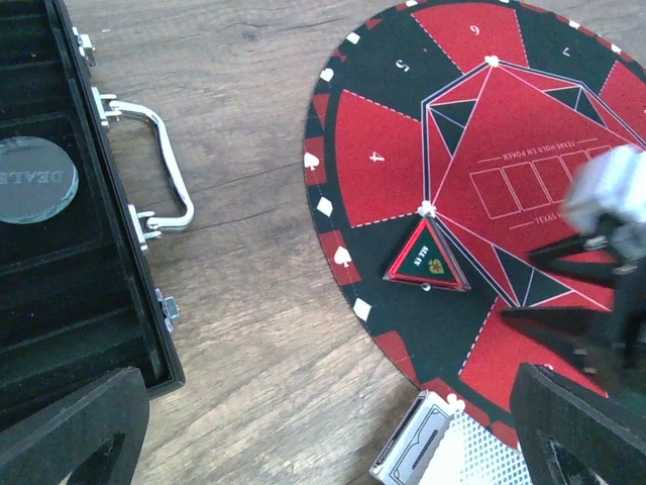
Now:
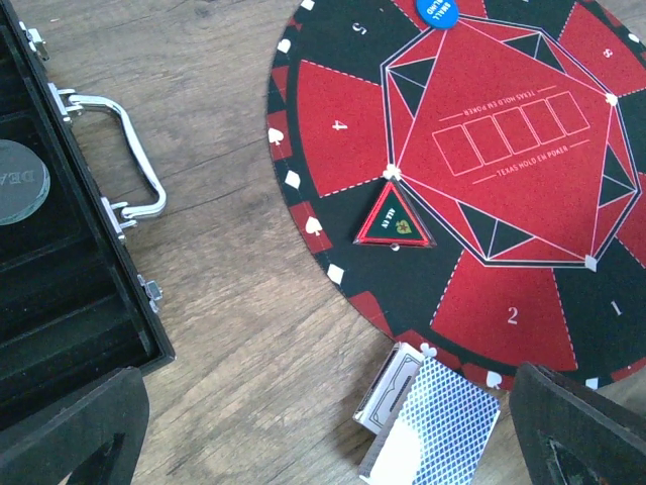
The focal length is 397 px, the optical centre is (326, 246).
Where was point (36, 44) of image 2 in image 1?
[86, 50]
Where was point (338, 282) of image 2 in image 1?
[364, 318]
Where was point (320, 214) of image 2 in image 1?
[350, 245]
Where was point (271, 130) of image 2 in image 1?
[307, 155]
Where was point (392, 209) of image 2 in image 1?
[425, 247]
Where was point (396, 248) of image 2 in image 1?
[427, 288]
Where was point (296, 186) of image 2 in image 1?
[328, 213]
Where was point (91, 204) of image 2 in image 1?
[117, 210]
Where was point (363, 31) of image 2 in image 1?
[406, 68]
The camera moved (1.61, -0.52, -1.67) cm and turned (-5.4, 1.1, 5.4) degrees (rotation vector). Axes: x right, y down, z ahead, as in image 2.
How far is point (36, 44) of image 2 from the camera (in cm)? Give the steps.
In image 1: (86, 50)
Lens distortion: small
Corrected for the turn = (86, 50) rotated by (5.4, -1.1, -5.4) degrees = (42, 24)
Disparity in y = 24 - 44 = -20 px
Pixels from centre = 24 - 246 = -222 px
Depth = (focal length * move down - pixels from centre * move ahead) / disparity = (397 * (-0.52) - (-222) * (-1.67)) / (-20) = (-206.44 - 370.74) / (-20) = -577.18 / (-20) = 28.9 cm
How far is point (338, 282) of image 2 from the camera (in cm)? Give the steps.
In image 1: (364, 318)
Lens distortion: small
Corrected for the turn = (364, 318) rotated by (5.4, -1.1, -5.4) degrees = (361, 276)
Disparity in x = 361 - 338 = 23 px
Pixels from centre = 361 - 326 = 35 px
Depth = (focal length * move right - pixels from centre * move ahead) / disparity = (397 * 1.61 - 35 * (-1.67)) / 23 = (639.17 - (-58.45)) / 23 = 697.62 / 23 = 30.3 cm
